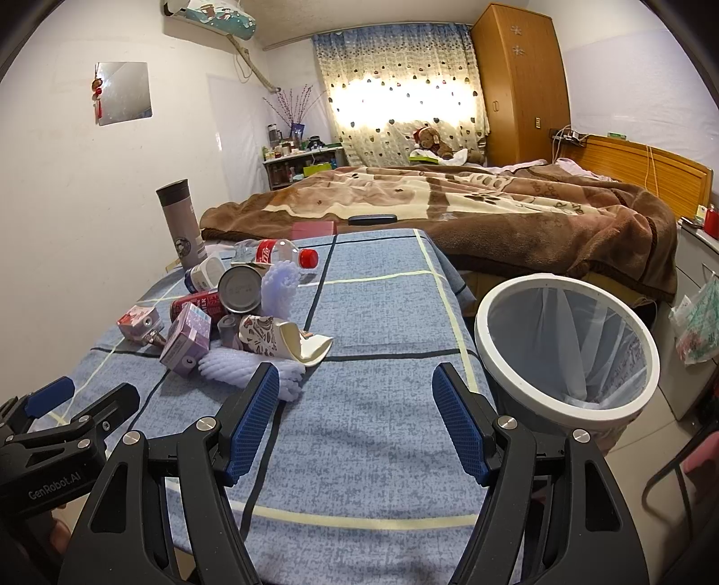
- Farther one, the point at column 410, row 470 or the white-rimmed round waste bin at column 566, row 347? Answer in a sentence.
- I'd go with the white-rimmed round waste bin at column 566, row 347.
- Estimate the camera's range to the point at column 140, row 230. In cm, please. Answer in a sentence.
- It's 105.6 cm away.
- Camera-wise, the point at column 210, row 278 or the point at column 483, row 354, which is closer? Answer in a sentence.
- The point at column 483, row 354 is nearer the lens.
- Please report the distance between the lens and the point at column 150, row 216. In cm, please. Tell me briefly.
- Looks like 110.8 cm.
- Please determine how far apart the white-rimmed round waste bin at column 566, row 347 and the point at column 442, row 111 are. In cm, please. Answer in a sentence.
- It comes to 263.3 cm.
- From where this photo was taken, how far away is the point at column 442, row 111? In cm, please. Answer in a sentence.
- It's about 210.5 cm away.
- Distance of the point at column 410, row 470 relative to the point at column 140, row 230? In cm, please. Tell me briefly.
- 148.6 cm
